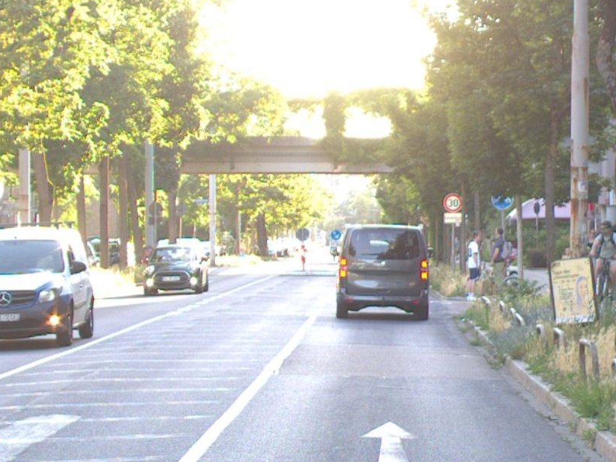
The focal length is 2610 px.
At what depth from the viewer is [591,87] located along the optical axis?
130ft

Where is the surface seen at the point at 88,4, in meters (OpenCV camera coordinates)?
(-5.91, -6.05, 70.61)

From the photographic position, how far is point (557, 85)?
4125 centimetres

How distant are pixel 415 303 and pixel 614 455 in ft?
103

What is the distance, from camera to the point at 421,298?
168 feet

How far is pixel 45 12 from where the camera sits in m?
65.7

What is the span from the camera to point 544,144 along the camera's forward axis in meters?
42.5

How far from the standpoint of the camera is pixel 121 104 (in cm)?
7828

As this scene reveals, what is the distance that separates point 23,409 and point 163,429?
305 cm

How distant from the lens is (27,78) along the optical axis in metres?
65.0

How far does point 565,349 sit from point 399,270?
60.7 feet

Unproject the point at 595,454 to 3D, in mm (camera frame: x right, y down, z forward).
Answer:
(2191, 1695, 19838)

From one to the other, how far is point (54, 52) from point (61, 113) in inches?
79.9

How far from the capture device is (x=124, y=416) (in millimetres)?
23174

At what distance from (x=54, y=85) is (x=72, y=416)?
42.1m

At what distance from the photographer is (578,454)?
65.2ft

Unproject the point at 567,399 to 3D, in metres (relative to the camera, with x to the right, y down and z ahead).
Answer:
(2.64, 1.71, 26.53)

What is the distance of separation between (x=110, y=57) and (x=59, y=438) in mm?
55554
